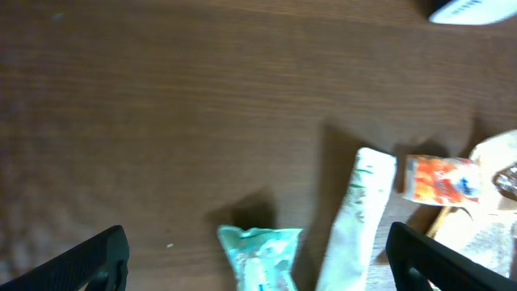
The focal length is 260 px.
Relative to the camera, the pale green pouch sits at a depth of 10.0 inches.
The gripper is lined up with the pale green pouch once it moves 0.0 inches right and 5.1 inches down.
